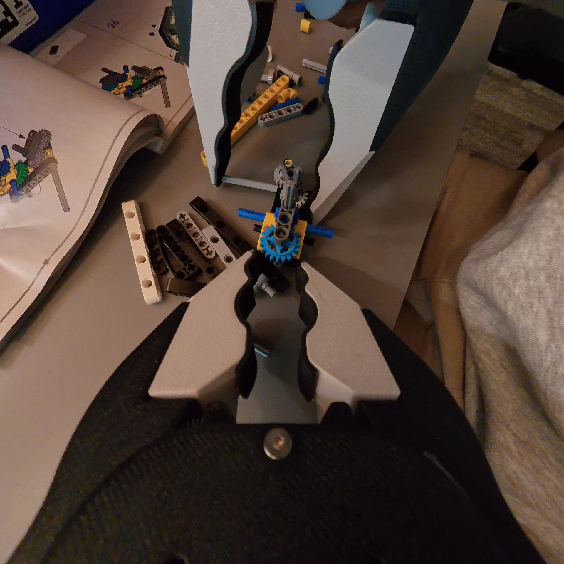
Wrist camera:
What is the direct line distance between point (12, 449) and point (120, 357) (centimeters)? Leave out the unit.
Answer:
6.3
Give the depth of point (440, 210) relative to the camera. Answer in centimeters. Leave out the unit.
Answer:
22.9
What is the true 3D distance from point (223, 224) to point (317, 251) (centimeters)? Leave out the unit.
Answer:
6.6
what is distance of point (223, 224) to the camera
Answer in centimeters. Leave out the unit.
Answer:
15.9
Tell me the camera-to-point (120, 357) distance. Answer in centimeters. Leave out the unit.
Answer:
13.6
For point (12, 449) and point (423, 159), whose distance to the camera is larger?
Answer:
point (423, 159)
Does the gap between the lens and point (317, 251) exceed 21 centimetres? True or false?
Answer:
false
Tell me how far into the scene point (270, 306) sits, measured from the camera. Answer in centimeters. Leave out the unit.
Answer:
15.2
